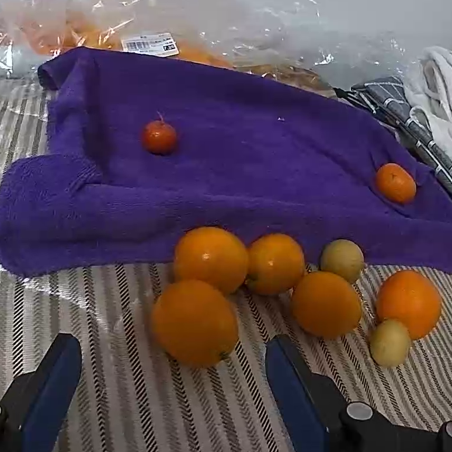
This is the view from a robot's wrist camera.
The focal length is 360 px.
### Which way should I slide the crop box to centre the small red fruit at [158, 136], left or right?
Left

### If the screen darkens row by row starting at the bottom, which of the small orange at [194, 326] or the small red fruit at [158, 136] goes dark first?
The small orange

### If the small red fruit at [158, 136] were dragged vertically to the bottom of the photo, would the bottom-right quarter contain it?
No

### If a sonar at the camera pinged, whose echo would come back last, the small red fruit at [158, 136] or the small orange at [194, 326]?
The small red fruit

